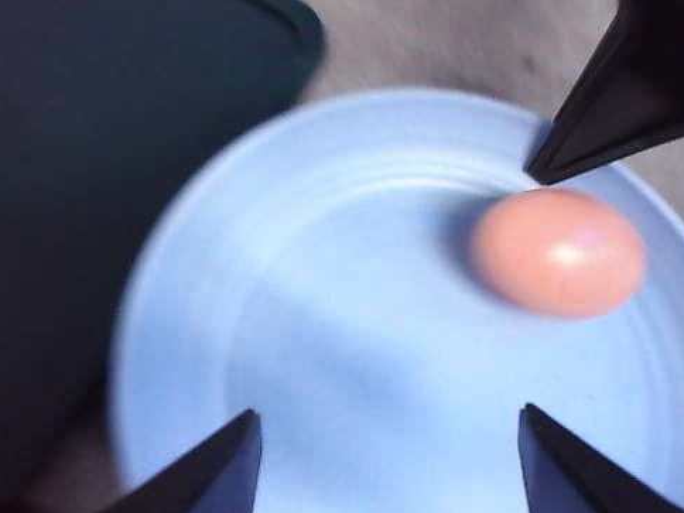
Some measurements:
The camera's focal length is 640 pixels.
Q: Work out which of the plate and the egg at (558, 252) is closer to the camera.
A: egg
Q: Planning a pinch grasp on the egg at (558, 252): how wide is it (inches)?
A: 2
